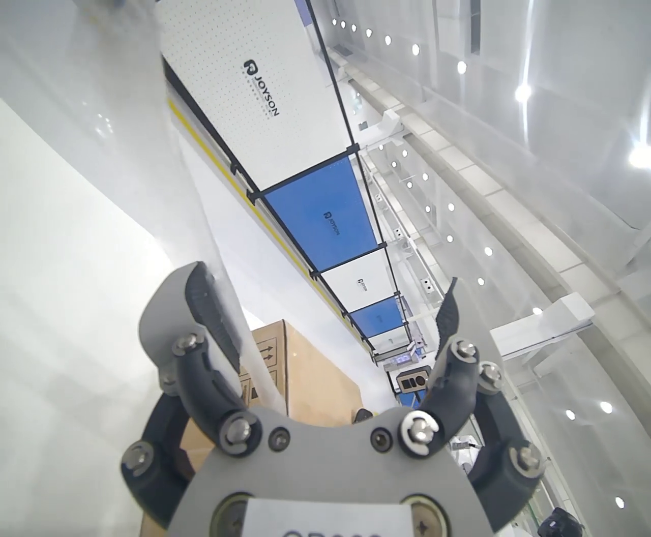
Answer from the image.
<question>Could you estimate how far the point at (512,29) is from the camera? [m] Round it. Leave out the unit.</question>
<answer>5.4</answer>
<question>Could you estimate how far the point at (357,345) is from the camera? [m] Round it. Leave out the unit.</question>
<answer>5.0</answer>
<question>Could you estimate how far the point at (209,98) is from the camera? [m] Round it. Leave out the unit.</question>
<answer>1.8</answer>
